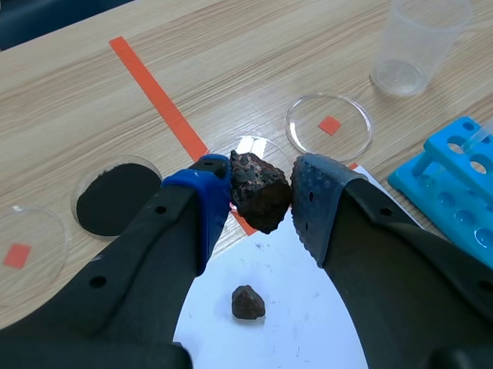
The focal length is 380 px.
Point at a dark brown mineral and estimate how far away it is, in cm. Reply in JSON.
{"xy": [247, 302], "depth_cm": 28.6}
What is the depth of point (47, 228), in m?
0.34
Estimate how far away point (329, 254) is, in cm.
12.2
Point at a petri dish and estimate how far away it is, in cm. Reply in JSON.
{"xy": [327, 125], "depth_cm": 40.3}
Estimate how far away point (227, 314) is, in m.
0.30
